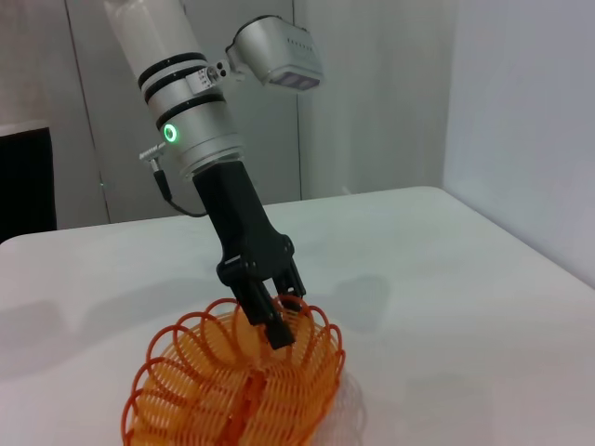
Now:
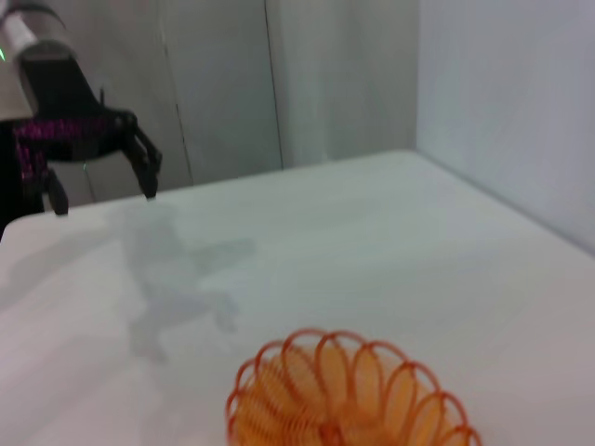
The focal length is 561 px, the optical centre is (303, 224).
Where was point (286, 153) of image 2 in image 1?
[307, 183]
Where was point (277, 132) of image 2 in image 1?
[297, 161]
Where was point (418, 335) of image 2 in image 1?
[442, 404]
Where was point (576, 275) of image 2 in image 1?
out of view
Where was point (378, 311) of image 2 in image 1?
[396, 370]
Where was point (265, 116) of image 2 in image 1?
[286, 145]
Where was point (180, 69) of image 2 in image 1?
hidden
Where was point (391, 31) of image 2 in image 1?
[422, 63]
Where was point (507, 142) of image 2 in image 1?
[545, 186]
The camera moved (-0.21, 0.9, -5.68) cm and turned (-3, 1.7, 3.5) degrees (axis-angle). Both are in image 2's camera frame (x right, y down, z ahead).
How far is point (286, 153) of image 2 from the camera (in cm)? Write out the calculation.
Match in image 1: (307, 183)
Lens distortion: small
Without the rotation = (307, 183) rotated by (3, -1.7, -3.5) degrees = (287, 154)
Shift in x = 287 - 286 = 1 px, too small to triangulate
Depth ≈ 208.6 cm
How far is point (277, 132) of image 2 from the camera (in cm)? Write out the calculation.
Match in image 1: (297, 161)
Lens distortion: small
Without the rotation = (297, 161) rotated by (3, -1.7, -3.5) degrees = (275, 132)
Shift in x = 275 - 277 = -2 px, too small to triangulate
Depth ≈ 216.7 cm
